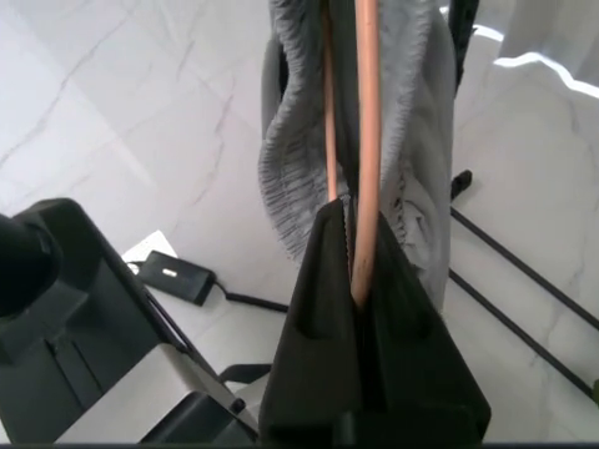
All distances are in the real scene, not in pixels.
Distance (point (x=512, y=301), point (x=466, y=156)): 18.1 inches
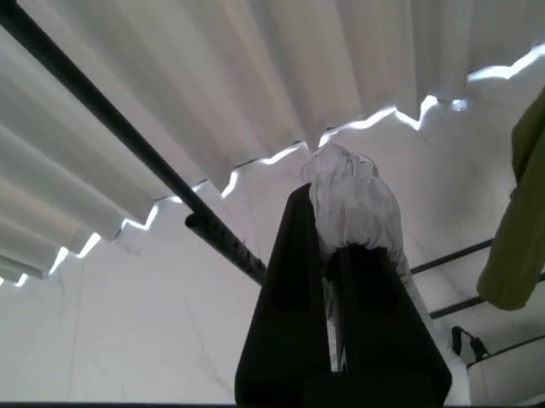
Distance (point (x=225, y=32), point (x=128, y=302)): 41.8 inches
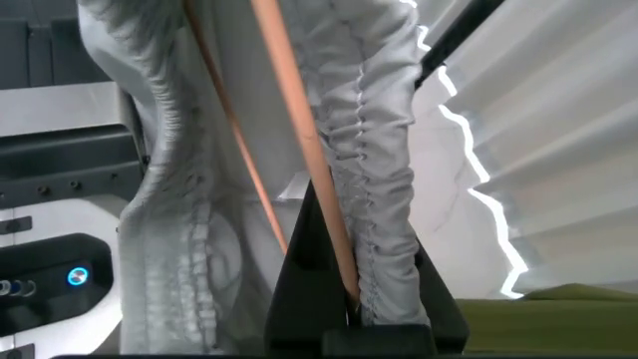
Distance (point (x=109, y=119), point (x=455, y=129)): 57.9 inches
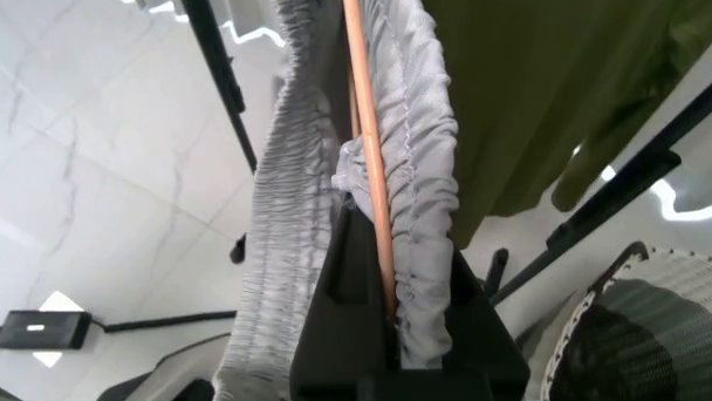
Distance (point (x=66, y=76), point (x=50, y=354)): 45.4 inches
